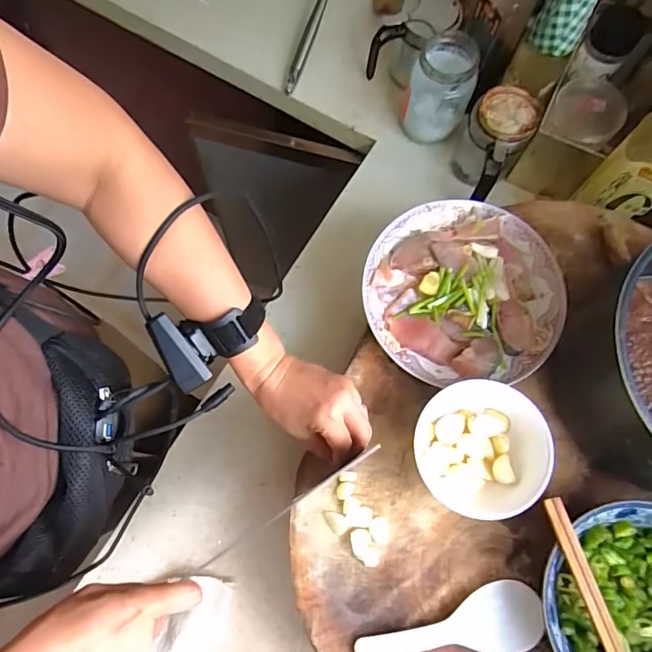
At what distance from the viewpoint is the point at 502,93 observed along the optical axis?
60.1 cm

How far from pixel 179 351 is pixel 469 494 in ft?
0.948

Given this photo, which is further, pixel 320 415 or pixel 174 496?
pixel 174 496

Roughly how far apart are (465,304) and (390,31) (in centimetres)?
38.8

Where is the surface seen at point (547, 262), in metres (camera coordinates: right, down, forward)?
(0.233, -0.063, 0.527)

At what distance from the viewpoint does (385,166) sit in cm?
70.8

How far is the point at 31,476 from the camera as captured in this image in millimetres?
368

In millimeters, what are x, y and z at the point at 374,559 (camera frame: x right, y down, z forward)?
(46, 224, 443)

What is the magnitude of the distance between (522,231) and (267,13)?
55.0cm

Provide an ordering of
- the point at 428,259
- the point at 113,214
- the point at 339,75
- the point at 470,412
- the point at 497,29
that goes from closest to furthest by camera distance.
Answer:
the point at 113,214, the point at 470,412, the point at 428,259, the point at 497,29, the point at 339,75

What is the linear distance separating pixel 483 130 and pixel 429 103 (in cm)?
8.1

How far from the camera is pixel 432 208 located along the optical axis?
531 mm

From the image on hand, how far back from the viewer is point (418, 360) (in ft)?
1.605

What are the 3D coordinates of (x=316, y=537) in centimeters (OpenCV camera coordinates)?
(-1.0, 20.6, 44.8)

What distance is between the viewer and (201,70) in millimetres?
772

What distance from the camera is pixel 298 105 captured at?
0.728 m

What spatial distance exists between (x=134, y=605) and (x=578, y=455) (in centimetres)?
43.0

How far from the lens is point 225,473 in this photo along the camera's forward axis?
550 mm

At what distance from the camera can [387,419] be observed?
0.485 metres

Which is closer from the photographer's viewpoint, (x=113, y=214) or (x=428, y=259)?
(x=113, y=214)

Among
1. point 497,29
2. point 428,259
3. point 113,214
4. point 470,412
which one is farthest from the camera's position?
point 497,29

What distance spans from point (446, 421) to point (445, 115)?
39.9cm

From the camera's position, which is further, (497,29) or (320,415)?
(497,29)
